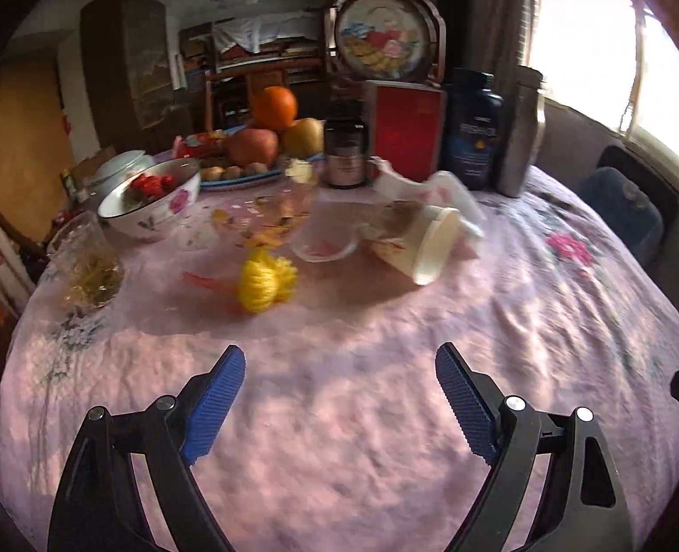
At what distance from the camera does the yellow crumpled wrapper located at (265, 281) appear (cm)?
19.0cm
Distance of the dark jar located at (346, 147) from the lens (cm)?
31.5cm
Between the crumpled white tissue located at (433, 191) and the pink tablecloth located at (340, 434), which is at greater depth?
the crumpled white tissue
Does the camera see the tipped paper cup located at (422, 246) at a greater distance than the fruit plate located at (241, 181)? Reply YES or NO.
NO
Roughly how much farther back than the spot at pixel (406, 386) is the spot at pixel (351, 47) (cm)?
19.9cm
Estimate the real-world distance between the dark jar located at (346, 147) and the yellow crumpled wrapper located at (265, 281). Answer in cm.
21.7cm
